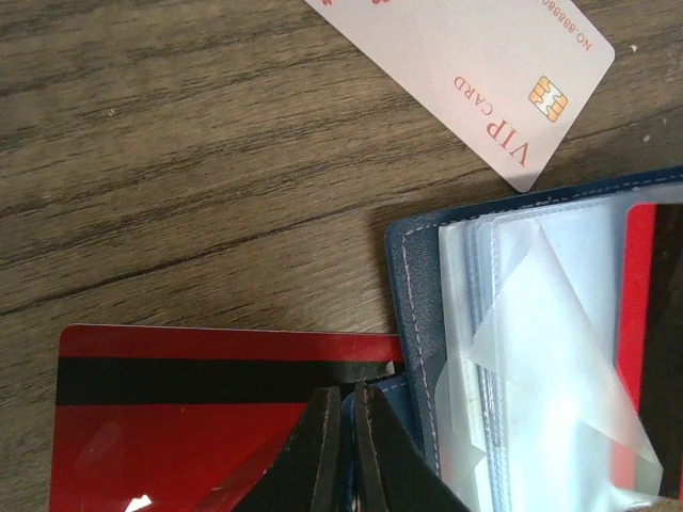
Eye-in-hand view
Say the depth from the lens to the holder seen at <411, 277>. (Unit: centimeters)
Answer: It's about 10.4cm away.
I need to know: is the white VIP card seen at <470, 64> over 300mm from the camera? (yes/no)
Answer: No.
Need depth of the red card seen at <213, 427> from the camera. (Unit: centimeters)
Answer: 10.1cm from the camera.
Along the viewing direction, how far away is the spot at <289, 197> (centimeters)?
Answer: I'd estimate 10.3cm.
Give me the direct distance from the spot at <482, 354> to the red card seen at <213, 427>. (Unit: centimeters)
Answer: Roughly 6.8cm.
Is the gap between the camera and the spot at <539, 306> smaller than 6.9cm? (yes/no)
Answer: No.
